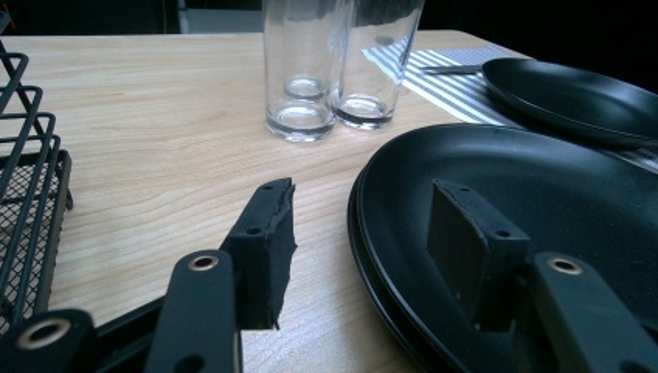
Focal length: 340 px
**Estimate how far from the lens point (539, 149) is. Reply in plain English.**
Point (539, 149) sits about 238 millimetres away.

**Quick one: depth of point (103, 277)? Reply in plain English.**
Roughly 153 millimetres.

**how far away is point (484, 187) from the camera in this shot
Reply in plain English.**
Somewhere near 215 millimetres.

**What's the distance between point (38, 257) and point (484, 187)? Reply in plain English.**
Around 244 millimetres.

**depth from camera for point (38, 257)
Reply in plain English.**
That's 155 millimetres.

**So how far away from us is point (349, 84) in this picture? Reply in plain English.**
Around 273 millimetres.

